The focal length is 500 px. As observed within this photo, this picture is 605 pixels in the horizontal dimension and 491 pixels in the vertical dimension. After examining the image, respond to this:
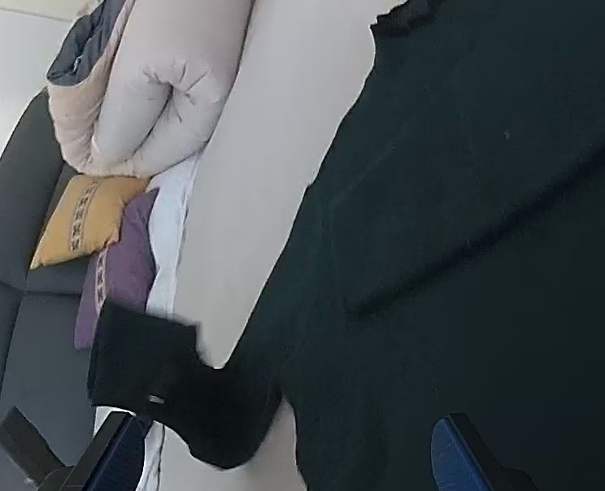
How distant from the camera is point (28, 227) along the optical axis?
6.733 feet

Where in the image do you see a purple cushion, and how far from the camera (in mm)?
(121, 271), 1649 mm

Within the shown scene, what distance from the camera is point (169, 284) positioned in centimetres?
151.5

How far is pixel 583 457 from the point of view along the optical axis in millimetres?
196

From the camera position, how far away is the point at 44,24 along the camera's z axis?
2803 mm

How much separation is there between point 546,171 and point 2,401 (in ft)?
6.657

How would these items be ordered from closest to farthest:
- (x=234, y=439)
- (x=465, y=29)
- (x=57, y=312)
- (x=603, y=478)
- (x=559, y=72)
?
(x=603, y=478)
(x=559, y=72)
(x=465, y=29)
(x=234, y=439)
(x=57, y=312)

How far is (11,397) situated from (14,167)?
119.1cm

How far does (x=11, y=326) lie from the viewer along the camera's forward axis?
5.936 feet

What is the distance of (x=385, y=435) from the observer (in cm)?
35.7

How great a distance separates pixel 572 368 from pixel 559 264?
57mm

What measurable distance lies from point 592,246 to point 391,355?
19.0cm

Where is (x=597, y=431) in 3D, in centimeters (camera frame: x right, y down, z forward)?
(13.9, 8.3, 19.3)

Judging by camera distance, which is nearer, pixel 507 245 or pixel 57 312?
pixel 507 245

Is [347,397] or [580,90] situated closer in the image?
[580,90]

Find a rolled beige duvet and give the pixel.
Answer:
(178,43)

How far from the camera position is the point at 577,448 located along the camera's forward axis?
201 mm

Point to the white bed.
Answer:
(276, 108)

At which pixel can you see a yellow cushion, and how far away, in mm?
(89, 222), 1841 mm

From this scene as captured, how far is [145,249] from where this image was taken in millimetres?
1651

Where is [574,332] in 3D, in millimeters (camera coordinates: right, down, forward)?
(137, 41, 224)
